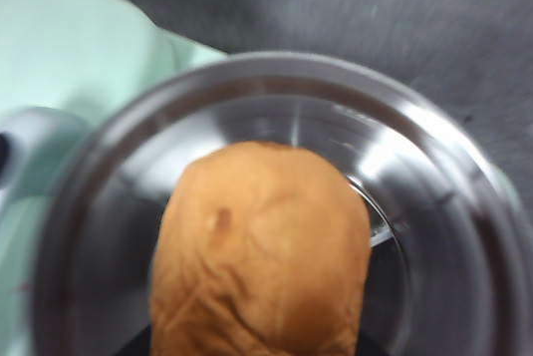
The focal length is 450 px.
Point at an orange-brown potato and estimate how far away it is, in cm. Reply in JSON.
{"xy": [260, 264], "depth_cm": 7.8}
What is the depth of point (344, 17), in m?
0.28
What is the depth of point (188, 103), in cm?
15.0
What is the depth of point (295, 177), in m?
0.09
